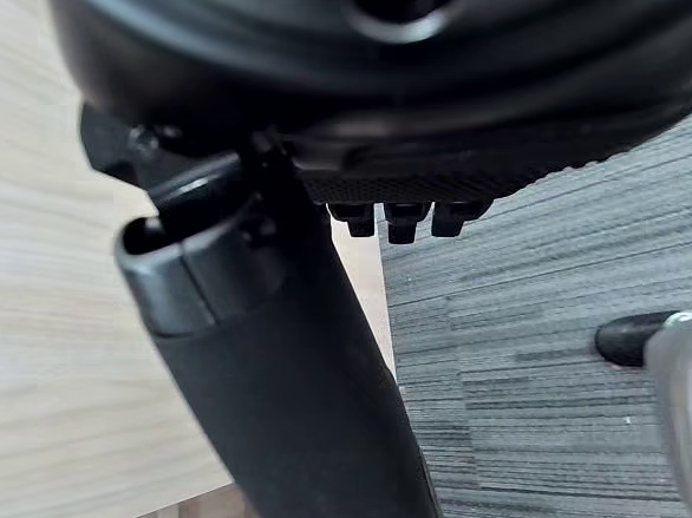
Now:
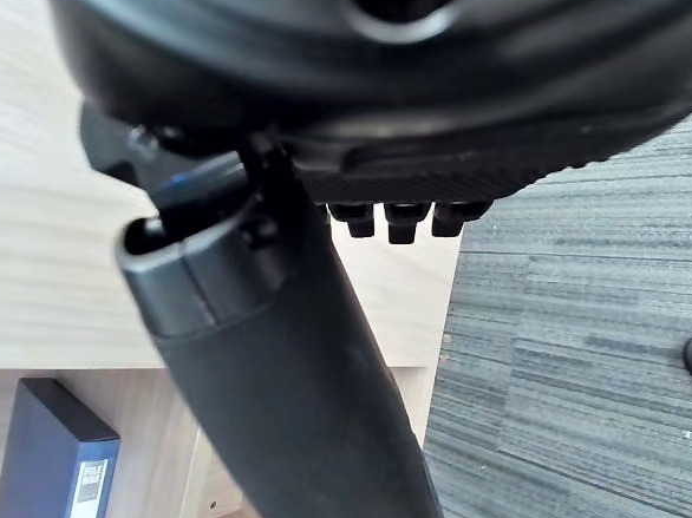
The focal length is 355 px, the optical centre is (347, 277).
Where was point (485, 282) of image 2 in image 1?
[417, 329]
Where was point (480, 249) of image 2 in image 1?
[403, 301]
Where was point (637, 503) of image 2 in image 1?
[613, 499]
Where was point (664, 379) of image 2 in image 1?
[590, 375]
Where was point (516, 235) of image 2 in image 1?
[430, 281]
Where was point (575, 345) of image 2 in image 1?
[509, 365]
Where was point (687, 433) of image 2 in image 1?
[627, 419]
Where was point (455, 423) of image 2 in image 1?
[434, 472]
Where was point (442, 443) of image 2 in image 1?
hidden
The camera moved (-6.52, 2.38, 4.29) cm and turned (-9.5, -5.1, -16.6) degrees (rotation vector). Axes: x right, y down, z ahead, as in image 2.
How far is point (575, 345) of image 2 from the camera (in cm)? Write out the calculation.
Same point in image 1: (509, 365)
Lens distortion: small
With the camera's turn undone = (509, 365) rotated by (9.5, 5.1, 16.6) degrees = (517, 354)
Shift in x = 517 - 575 = -58 px
Pixels from centre = 517 - 347 = 170 px
Depth = (focal length * move right - pixels from centre * move ahead) / shift = (355 * (-6.52) - 170 * 4.29) / (-58) = (-2314.6 - 729.3) / (-58) = -3043.9 / (-58) = 52.5 cm
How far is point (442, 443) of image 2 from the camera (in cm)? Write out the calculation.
Same point in image 1: hidden, so can't triangulate
Depth by eye ≈ 62.0 cm
